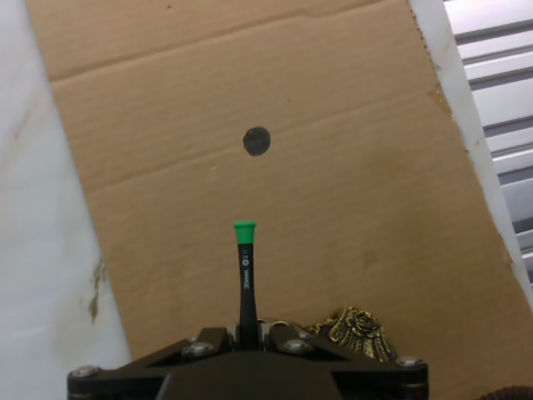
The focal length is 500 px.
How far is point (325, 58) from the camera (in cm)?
39.7
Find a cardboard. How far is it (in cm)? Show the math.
Pixel: (178, 72)
Edge pixels: (102, 251), (461, 142)
Size in the image = √((461 − 102)² + (251 − 142)²) = 375 px
Physical size ≈ 28.8 cm
Depth = focal length × physical size ÷ size in the image = 500 × 28.8 ÷ 375 = 38.4 cm
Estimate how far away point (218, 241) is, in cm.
37.0
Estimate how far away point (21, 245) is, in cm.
36.4
